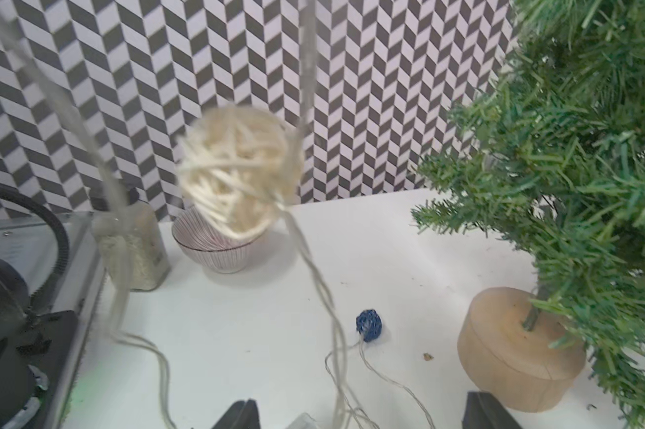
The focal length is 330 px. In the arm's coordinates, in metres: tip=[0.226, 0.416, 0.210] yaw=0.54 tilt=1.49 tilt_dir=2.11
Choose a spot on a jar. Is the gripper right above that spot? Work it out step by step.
Jar: at (134, 241)
Where the gripper would land: below the image
Offset right in the image ≈ -0.189 m
Offset up in the image ≈ 0.235 m
Image right, in the arm's axes = (cos(yaw), sin(yaw)) = (cos(0.54), sin(0.54)) = (0.858, 0.514)
Image up, in the arm's axes = (-sin(yaw), cos(yaw)) = (-0.514, 0.858)
Move = offset right × image right + offset up × image up = -0.189 × (0.858, 0.514) + 0.235 × (-0.514, 0.858) = (-0.283, 0.104) m
Target = tip + move = (0.226, 0.416) + (-0.283, 0.104) = (-0.057, 0.520) m
Length of the move = √((-0.283)² + 0.104²) = 0.302 m
Lined up (within 0.02 m)? 0.302 ≥ 0.02, so no
